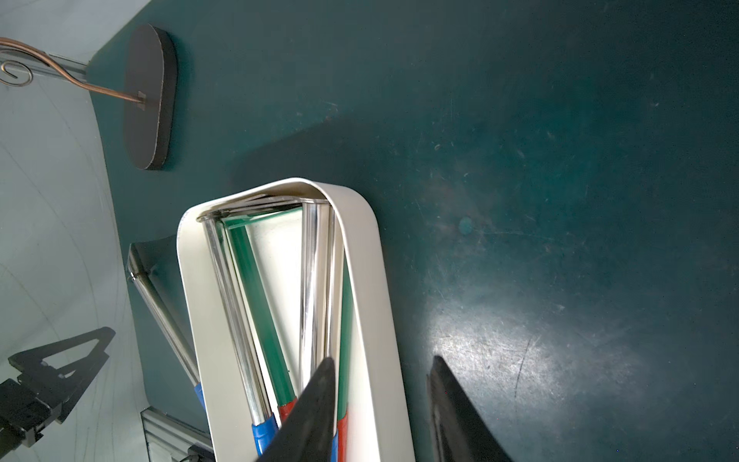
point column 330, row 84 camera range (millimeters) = 287
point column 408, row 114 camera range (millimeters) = 251
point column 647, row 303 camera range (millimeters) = 184
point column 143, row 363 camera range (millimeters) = 585
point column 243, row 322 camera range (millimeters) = 318
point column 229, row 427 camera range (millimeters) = 346
